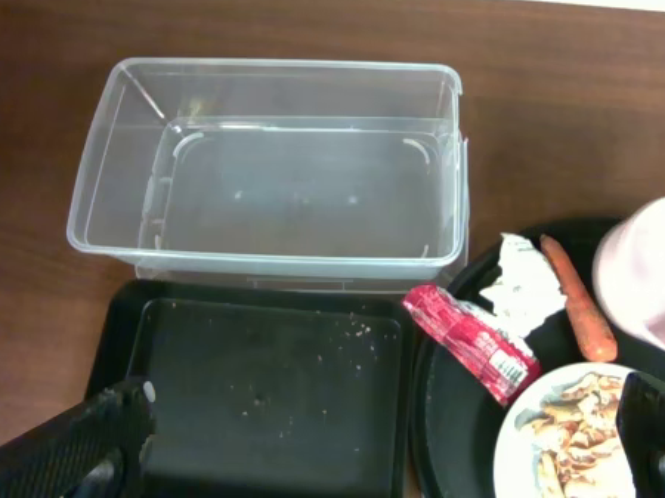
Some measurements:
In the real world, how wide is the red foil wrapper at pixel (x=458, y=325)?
The width across the red foil wrapper at pixel (x=458, y=325) works out to 4.7 centimetres.
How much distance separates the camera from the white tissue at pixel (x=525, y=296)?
Along the camera's viewing axis, the white tissue at pixel (x=525, y=296) is 43.7 centimetres out.
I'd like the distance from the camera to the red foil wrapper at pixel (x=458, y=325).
The red foil wrapper at pixel (x=458, y=325) is at a depth of 42.1 centimetres.
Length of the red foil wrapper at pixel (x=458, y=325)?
Taking its longest dimension, the red foil wrapper at pixel (x=458, y=325) measures about 12.6 centimetres.
